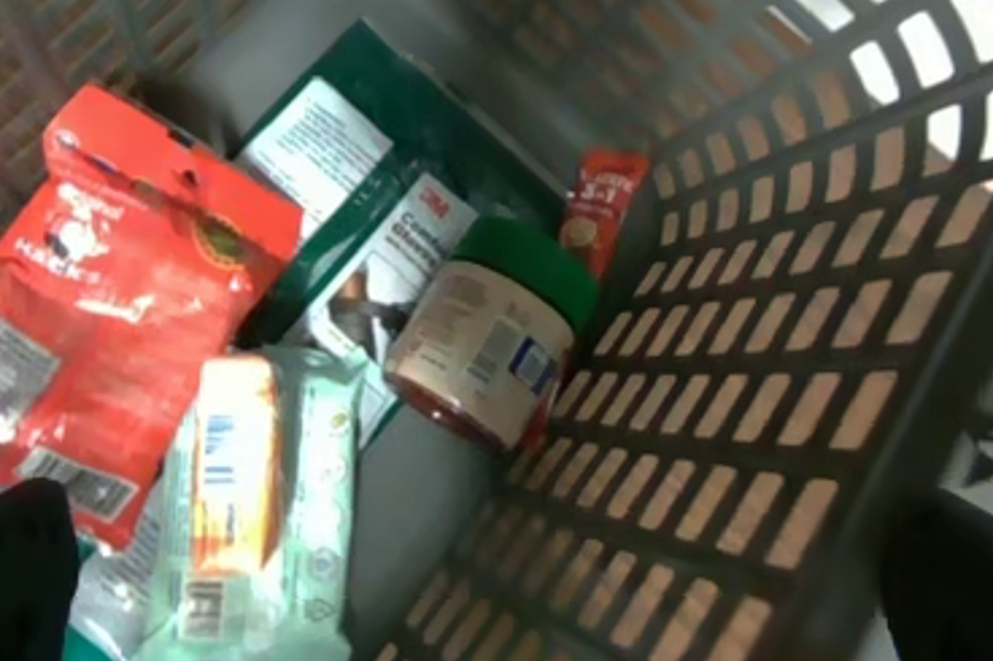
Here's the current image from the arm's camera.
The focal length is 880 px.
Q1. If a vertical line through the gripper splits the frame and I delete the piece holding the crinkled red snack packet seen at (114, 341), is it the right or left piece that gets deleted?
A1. left

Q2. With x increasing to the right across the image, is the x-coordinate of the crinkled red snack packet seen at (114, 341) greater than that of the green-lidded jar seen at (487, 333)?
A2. no

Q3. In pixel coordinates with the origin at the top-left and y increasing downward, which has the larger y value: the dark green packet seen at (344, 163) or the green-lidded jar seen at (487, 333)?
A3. the green-lidded jar

